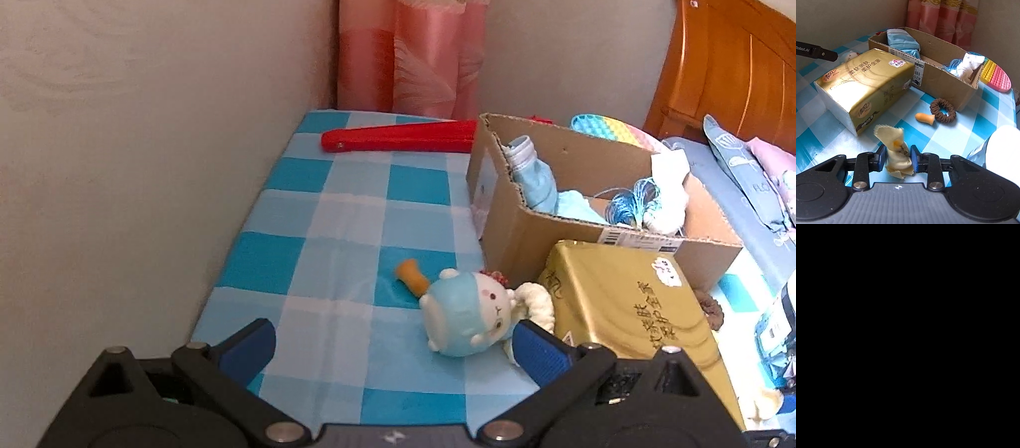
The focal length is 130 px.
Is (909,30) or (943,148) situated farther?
(909,30)

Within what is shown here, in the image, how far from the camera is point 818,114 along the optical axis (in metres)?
0.185

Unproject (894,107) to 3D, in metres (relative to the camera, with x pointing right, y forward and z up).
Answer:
(-0.023, 0.215, 0.008)

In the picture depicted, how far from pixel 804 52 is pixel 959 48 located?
0.309 metres

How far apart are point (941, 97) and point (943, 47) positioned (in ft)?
0.481

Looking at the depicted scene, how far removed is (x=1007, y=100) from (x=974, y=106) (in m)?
0.161

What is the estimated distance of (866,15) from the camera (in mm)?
352

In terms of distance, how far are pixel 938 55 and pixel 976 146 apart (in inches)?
9.26

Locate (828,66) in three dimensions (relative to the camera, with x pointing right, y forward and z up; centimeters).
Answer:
(-20.5, 27.2, 12.1)

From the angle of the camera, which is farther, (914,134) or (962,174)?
(914,134)

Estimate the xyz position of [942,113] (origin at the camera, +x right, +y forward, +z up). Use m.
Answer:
(0.055, 0.203, -0.002)

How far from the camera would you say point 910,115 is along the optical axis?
0.209 m

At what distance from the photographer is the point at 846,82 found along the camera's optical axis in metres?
0.152

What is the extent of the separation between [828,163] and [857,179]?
3.0cm

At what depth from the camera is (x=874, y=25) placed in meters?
0.420

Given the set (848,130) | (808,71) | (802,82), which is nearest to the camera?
(848,130)

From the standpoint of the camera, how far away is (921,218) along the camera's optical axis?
35 millimetres

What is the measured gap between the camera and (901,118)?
20.4 centimetres

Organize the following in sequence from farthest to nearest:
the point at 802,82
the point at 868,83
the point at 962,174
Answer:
the point at 802,82
the point at 868,83
the point at 962,174

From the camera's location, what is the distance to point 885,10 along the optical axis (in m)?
0.408

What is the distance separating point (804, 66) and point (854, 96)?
0.299m

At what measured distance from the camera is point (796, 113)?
0.585ft

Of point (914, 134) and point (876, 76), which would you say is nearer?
point (876, 76)
